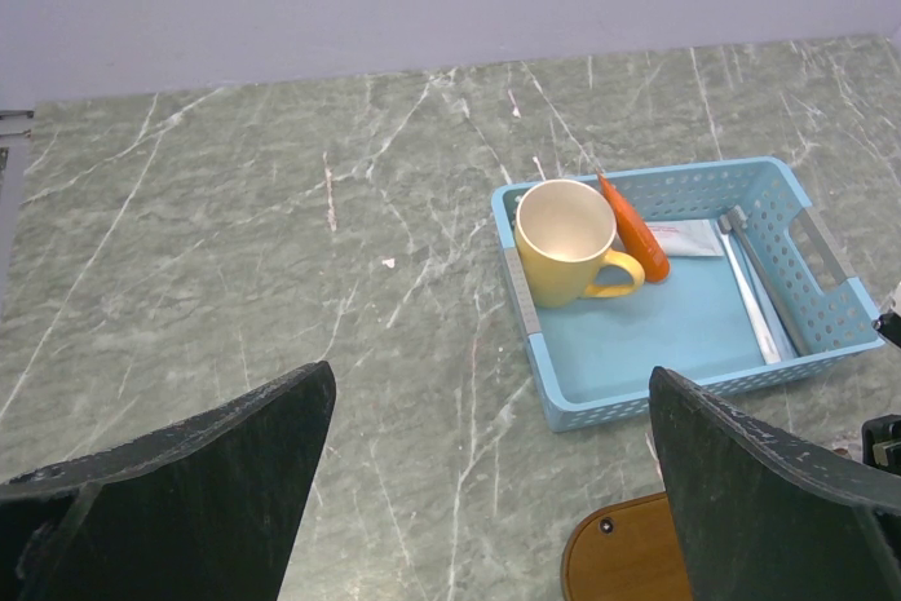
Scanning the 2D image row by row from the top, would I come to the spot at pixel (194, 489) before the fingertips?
No.
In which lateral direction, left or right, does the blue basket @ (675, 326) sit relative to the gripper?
Right.
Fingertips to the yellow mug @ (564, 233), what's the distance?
Approximately 33.0 centimeters.
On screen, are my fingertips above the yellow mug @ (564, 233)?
No.
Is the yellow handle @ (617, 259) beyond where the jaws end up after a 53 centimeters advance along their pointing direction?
No.
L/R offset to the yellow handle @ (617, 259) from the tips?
8.7 centimeters right.
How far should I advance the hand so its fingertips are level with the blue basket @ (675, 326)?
Approximately 24.6 centimeters.
